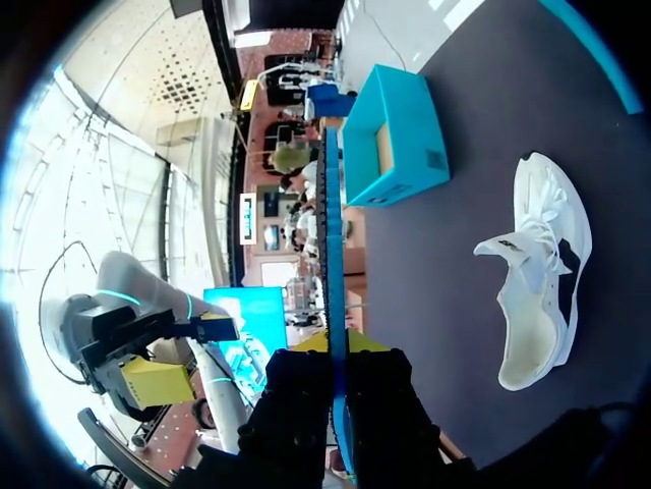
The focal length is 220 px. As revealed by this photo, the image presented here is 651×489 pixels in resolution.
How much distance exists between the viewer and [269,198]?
6.218m

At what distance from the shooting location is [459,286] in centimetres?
39.5

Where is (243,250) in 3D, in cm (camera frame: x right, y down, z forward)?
(-293.8, -1.6, 610.8)

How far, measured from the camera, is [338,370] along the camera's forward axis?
3.10 inches

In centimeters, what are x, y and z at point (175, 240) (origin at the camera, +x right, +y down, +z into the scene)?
(-451.1, -26.6, 462.9)

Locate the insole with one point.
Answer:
(335, 256)

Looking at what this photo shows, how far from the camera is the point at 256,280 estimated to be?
6.004 meters

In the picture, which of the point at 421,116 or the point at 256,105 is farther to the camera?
the point at 256,105

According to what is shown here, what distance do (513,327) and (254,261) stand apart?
652.3 cm

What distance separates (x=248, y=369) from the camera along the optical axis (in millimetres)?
1290

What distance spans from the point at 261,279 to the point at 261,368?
195.93 inches

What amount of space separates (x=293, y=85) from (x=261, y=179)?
319.4cm

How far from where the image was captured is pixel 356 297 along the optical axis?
91.18 inches

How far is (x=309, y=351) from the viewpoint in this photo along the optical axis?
0.079m

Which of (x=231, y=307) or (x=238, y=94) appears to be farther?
(x=238, y=94)

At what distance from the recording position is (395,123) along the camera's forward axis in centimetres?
36.1

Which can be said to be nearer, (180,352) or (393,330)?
(393,330)

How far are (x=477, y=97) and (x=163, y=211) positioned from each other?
6382mm
